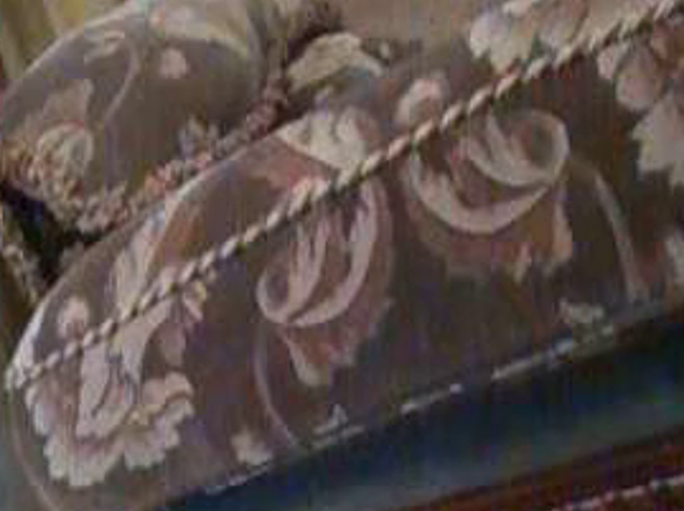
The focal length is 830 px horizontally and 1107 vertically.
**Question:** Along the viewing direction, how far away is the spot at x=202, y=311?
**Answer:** 76.6cm or so.

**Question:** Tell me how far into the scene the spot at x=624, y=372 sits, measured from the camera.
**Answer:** Maybe 74.9cm.

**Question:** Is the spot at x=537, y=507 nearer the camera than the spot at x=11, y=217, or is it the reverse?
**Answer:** The nearer one is the spot at x=537, y=507.

